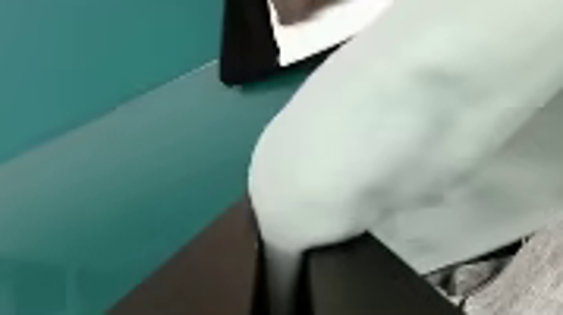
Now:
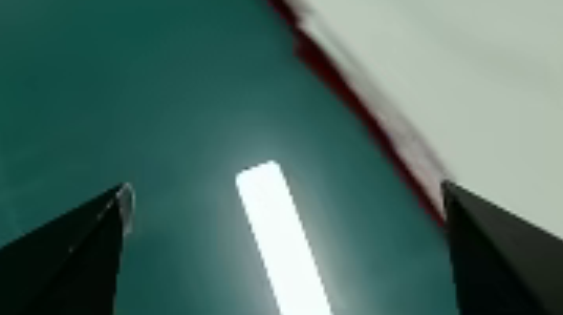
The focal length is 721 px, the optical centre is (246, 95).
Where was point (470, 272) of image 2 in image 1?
on the gripper
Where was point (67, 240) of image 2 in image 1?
on the gripper
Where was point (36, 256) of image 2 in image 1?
on the gripper
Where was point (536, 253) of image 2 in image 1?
on the gripper
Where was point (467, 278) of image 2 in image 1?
on the gripper
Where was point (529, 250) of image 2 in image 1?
on the gripper
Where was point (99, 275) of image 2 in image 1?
on the gripper
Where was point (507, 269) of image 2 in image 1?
on the gripper
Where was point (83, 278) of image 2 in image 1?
on the gripper
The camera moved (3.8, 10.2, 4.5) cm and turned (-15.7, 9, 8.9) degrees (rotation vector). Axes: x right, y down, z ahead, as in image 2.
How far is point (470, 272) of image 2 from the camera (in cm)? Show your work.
Match in image 1: it moves with the camera, so can't triangulate
Depth by eye: about 14.8 cm
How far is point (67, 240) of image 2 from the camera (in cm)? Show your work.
Match in image 1: it moves with the camera, so can't triangulate
Depth by eye: about 13.5 cm
